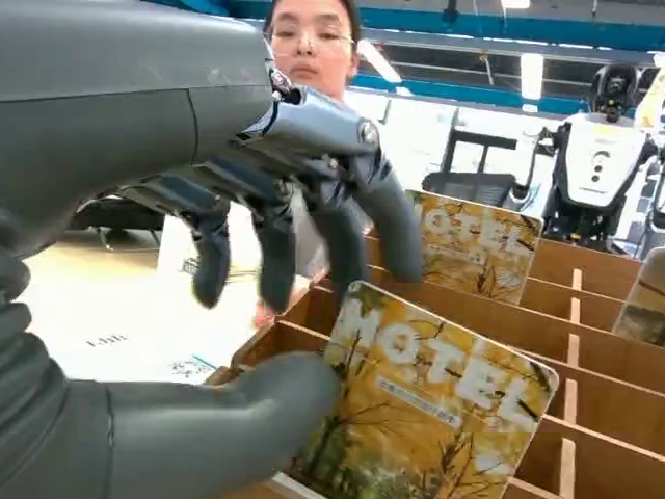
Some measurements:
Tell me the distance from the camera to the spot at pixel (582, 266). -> 19.0 centimeters.
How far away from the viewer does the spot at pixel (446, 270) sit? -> 17.6 centimeters.
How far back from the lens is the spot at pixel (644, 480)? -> 10.7 centimeters.
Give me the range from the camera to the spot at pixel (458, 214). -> 16.8 centimeters.
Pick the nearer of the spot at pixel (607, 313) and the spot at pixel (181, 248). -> The spot at pixel (607, 313).
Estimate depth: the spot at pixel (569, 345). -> 14.9 centimeters.
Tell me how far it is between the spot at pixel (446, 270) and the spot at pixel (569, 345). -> 5.1 centimeters.
